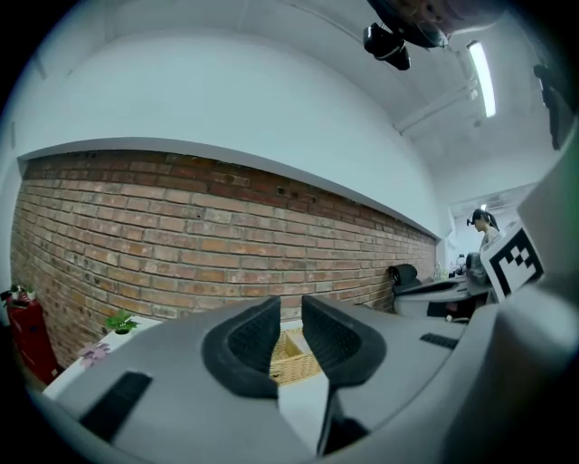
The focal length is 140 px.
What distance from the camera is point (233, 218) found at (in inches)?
21.39

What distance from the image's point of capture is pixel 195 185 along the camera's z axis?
0.492m

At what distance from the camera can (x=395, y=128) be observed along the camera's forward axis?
129.8 cm

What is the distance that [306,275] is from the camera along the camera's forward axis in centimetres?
64.3

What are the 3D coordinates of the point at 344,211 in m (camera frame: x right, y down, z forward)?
(0.335, -0.119, 0.808)

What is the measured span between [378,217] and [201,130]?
3.968 ft

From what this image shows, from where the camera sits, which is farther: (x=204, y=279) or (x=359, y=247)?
(x=359, y=247)

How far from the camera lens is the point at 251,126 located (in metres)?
0.465

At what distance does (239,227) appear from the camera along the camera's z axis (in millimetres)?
549

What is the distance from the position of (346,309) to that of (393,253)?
1.299m

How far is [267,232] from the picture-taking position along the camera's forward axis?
595 mm

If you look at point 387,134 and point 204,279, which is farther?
point 387,134

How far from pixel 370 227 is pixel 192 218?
106.2 cm

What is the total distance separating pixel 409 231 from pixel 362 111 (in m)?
1.319

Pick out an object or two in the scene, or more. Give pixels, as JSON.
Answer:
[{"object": "box", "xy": [294, 354]}]

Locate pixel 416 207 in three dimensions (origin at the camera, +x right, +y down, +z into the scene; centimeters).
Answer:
(131.7, -23.8, 111.2)

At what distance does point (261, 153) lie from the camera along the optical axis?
0.472 m

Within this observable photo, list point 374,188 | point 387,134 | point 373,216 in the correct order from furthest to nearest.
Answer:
point 387,134 > point 373,216 > point 374,188
